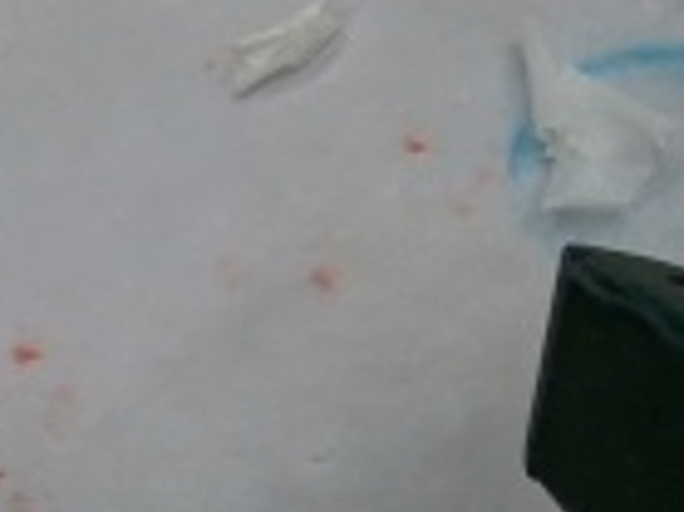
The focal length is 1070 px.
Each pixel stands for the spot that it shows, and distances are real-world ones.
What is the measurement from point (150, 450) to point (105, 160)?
59mm

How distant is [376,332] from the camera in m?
0.157

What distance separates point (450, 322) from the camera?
0.515ft

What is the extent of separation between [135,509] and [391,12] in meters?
0.102

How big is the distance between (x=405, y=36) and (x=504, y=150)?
1.25 inches

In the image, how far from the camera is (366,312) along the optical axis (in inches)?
6.26

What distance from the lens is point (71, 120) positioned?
0.190 m

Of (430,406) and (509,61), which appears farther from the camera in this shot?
(509,61)

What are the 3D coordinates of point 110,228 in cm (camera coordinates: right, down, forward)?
(-3.8, -0.5, 17.3)

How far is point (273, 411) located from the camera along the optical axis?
5.89 inches

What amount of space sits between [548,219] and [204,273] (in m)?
0.051

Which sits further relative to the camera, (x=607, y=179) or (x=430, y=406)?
(x=607, y=179)

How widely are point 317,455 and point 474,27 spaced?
0.280 feet

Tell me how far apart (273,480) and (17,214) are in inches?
2.69

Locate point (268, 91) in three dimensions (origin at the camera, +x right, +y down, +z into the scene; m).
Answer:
(-0.013, -0.028, 0.190)

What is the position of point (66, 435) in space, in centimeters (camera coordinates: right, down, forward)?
(-3.9, 2.6, 14.8)

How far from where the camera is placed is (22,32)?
207 millimetres

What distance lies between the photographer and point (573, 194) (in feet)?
0.558

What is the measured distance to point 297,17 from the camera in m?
0.200

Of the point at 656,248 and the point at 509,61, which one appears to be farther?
the point at 509,61

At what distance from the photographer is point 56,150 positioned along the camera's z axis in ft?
0.609
